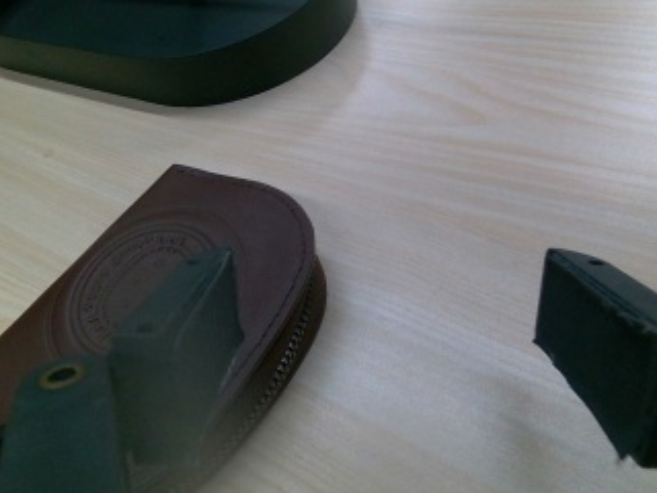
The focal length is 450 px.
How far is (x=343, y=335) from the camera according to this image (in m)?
0.15

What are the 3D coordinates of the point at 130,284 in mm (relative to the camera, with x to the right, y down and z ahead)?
(-64, 12, 146)

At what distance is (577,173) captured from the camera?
166 millimetres

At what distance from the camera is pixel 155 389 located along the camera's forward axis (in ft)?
0.23

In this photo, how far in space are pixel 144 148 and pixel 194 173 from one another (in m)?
0.07

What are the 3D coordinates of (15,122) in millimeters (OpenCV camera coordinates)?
(-182, -72, 266)

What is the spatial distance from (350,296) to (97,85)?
0.21m

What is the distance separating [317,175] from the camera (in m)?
0.19

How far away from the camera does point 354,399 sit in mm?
138

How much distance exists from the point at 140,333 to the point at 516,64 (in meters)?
0.21

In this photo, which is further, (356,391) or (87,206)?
(87,206)

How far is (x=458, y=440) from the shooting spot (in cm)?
12.6

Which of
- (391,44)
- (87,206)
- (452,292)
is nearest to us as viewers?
(452,292)

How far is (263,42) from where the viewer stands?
213mm

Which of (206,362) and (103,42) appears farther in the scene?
(103,42)

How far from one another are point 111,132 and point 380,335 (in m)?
0.18

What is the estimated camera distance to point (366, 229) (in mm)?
172
